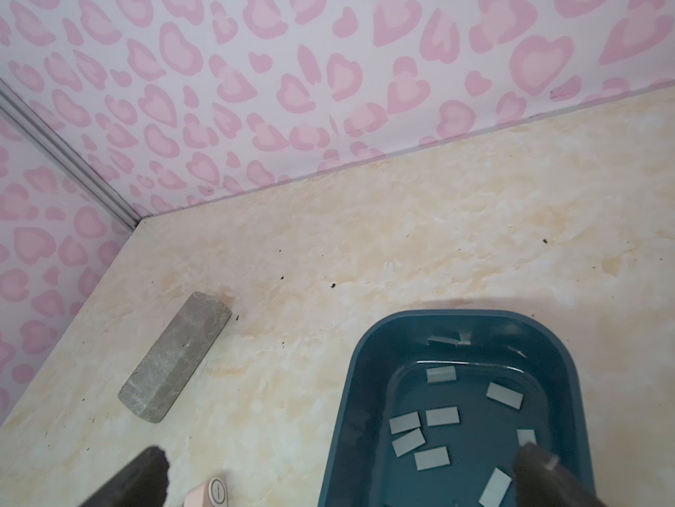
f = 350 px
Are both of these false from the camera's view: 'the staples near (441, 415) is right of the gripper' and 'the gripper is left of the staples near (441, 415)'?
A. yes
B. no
B

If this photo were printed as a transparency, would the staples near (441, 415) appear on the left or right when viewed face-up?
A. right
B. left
A

